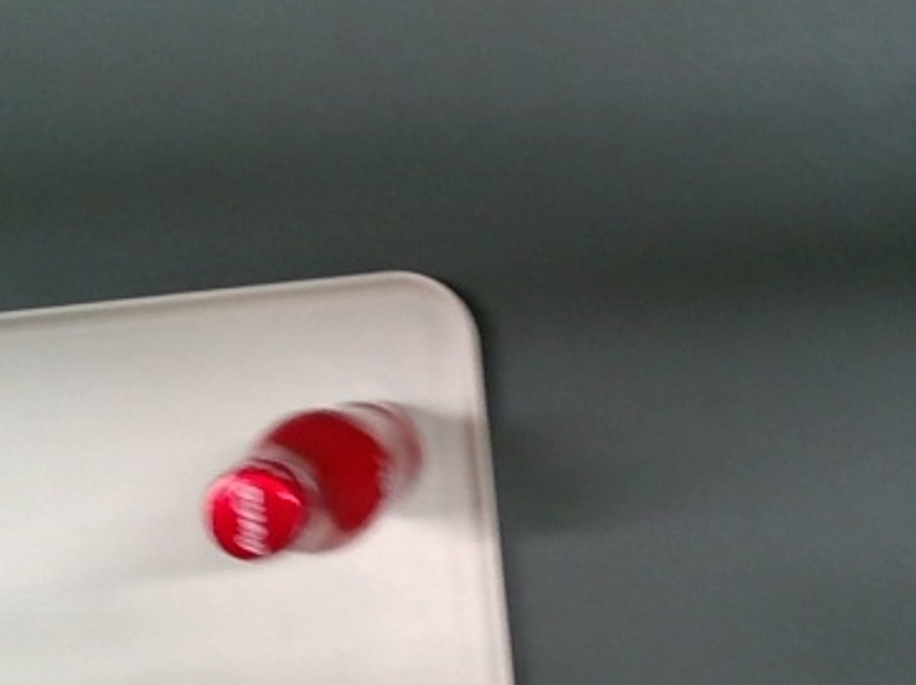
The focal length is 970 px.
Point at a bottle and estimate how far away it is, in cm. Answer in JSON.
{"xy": [327, 467], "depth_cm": 30.6}
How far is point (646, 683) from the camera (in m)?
0.456
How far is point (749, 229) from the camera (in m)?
0.457
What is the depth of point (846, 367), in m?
0.458
